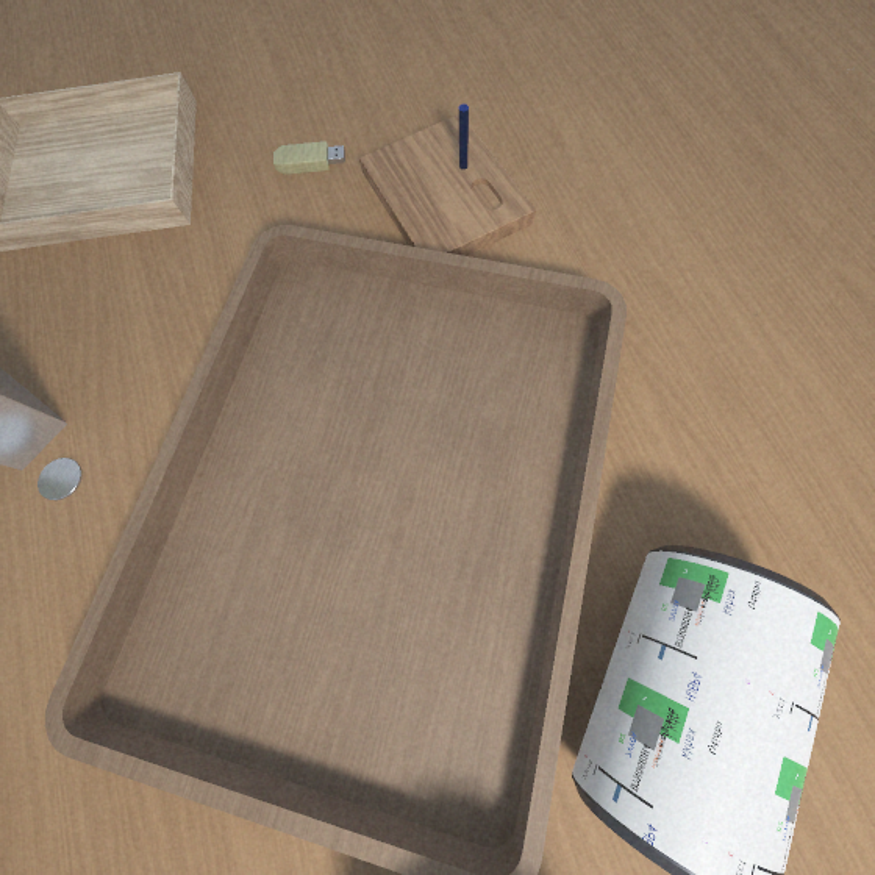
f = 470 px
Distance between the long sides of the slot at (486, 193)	1.4 cm
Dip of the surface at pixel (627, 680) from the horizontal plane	69°
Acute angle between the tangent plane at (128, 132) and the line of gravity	90°
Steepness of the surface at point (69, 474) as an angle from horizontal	0°
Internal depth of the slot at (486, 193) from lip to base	0.5 cm
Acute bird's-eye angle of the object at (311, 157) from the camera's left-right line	4°
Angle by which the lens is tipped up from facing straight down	18°
